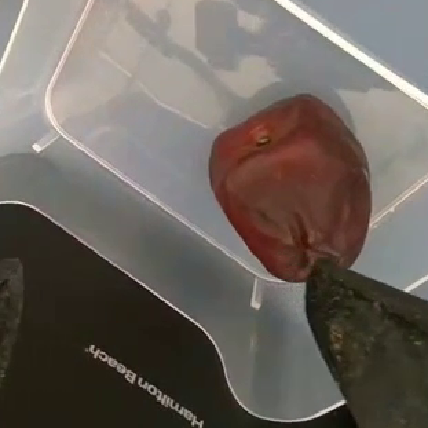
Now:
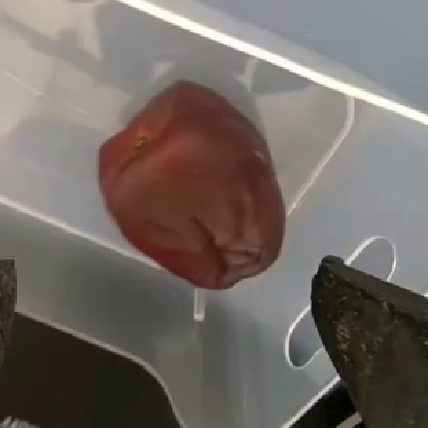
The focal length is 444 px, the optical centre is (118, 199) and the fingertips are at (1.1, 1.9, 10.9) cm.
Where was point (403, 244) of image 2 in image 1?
out of view
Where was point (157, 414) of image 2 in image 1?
[211, 377]
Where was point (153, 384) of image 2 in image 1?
[212, 352]
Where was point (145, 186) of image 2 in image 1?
[261, 178]
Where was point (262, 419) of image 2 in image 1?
[303, 403]
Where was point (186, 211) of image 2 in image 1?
[291, 207]
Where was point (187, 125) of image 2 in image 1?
[309, 135]
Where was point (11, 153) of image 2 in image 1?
[109, 120]
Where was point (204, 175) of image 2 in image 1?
[314, 180]
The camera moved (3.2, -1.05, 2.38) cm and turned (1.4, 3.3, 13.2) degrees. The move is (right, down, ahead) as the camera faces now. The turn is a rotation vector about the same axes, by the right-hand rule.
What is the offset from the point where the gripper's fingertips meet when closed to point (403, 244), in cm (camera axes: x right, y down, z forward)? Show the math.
In image 1: out of view, so can't triangulate
Estimated depth ≈ 13.5 cm
Right of the camera = (x − centre x) × depth / focal length = (403 − 118) × 13.5 / 444 = 8.7 cm
Down from the camera = (y − centre y) × depth / focal length = (244 − 199) × 13.5 / 444 = 1.4 cm
Offset = (right, down, depth) − fingertips = (8.7, 1.4, 13.5) − (1.1, 1.9, 10.9) = (7.6, -0.5, 2.6) cm
Between the fingers? no
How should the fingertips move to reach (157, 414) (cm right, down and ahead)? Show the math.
In image 1: (211, 377)
Lens distortion: small
Corrected for the turn = (211, 377) rotated by (-1.4, -3.3, -13.2) degrees = (225, 364)
Disparity in x = 225 − 157 = 68 px
Pixels from centre = 225 − 118 = 107 px
Depth = (focal length × move right − pixels from centre × move ahead) / disparity = (444 × 3.2 − 107 × 2.38) / 68 = (1420.8 − 254.66) / 68 = 1166.14 / 68 = 17.1 cm
Right of the camera = (x − centre x) × depth / focal length = (157 − 118) × 17.1 / 444 = 1.5 cm
Down from the camera = (y − centre y) × depth / focal length = (414 − 199) × 17.1 / 444 = 8.3 cm
Offset = (right, down, depth) − fingertips = (1.5, 8.3, 17.1) − (1.1, 1.9, 10.9) = (0.4, 6.4, 6.2) cm
Between the fingers? no
